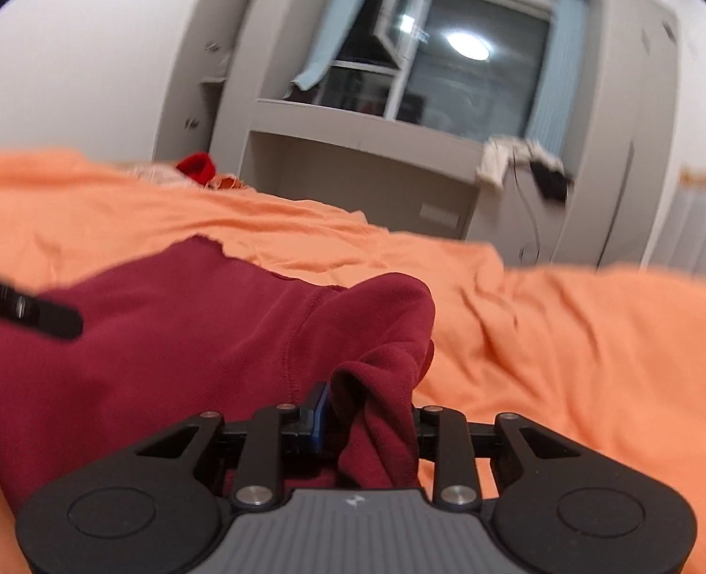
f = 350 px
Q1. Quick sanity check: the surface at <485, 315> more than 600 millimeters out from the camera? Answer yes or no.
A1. No

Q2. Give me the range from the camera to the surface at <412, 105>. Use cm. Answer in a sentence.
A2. The surface at <412, 105> appears at a camera distance of 231.1 centimeters.

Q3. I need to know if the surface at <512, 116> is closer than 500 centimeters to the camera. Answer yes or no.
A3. Yes

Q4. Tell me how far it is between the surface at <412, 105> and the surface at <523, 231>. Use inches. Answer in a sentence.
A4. A string stretched from the surface at <412, 105> to the surface at <523, 231> would measure 53.2 inches.

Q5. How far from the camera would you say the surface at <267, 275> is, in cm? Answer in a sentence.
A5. The surface at <267, 275> is at a depth of 31.0 centimeters.

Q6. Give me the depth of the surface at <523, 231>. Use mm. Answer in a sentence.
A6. The camera is separated from the surface at <523, 231> by 1592 millimeters.

